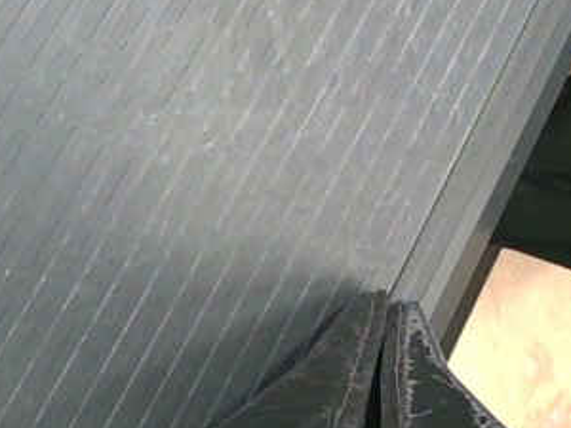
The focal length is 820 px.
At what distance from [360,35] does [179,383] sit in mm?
67

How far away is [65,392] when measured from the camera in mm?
134

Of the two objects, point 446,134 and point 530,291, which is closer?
point 446,134

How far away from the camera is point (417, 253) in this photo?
15.3cm

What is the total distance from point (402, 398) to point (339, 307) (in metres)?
0.054

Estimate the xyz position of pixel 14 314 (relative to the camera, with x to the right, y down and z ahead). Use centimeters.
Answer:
(-3.9, 1.5, 13.0)

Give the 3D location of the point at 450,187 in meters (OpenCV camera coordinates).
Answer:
(0.032, -0.005, 0.154)

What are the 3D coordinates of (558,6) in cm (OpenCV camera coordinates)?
(5.5, -4.2, 15.9)

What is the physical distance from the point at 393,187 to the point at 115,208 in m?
0.049

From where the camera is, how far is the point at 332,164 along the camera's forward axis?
0.145m

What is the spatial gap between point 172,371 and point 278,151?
0.131ft

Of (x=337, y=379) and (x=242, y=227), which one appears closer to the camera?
(x=337, y=379)

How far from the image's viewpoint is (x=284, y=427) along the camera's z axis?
8.9cm

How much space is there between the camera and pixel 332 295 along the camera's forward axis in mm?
148

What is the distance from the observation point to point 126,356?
136mm

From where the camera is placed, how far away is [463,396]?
3.74 inches

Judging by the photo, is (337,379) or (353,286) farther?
(353,286)

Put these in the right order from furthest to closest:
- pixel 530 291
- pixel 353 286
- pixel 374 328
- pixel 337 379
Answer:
pixel 530 291
pixel 353 286
pixel 374 328
pixel 337 379

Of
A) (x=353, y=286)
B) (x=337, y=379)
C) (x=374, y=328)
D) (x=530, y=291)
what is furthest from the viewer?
(x=530, y=291)

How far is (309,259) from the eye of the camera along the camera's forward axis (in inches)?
5.73

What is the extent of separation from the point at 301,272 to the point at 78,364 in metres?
0.038

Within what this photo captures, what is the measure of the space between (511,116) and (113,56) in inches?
2.96

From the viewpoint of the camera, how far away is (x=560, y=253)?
0.703 ft
